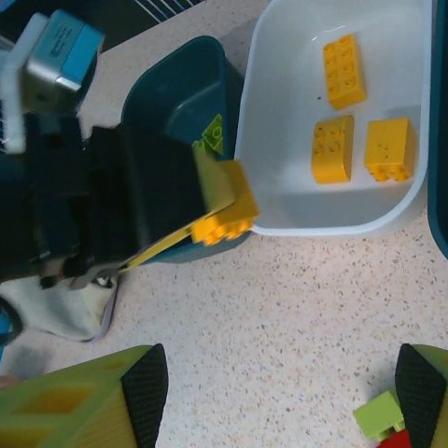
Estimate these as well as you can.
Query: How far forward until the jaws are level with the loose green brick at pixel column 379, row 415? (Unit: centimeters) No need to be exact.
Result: 9 centimeters.
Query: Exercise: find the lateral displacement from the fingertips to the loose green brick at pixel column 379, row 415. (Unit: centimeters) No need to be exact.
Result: Just about 7 centimeters to the right.
